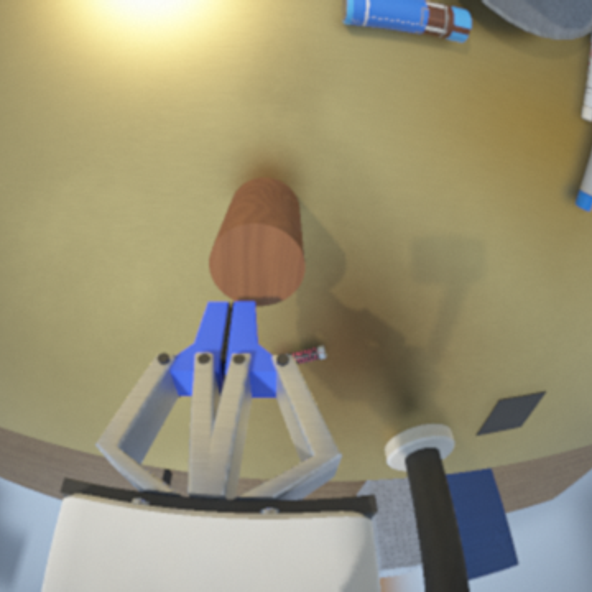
Operator: Which one's closer to my fingers, the tile or the battery at (410,17)?
[a] the tile
[b] the battery
Robot: b
Operator: Which way is point (148,313), left or right of the gripper jaws?
[a] left
[b] right
Robot: a
Operator: Determine whether the battery at (309,354) or the cylinder is closer to the gripper's fingertip.
[a] the cylinder
[b] the battery
Robot: a
Operator: tcp to point (530,101) along the approach axis, how far
[a] 159 millimetres
[b] 276 millimetres
[c] 91 millimetres
[d] 481 millimetres
Robot: c
Operator: Horizontally speaking, is point (530,101) right of the tool tip?
[a] Yes
[b] No
Robot: a
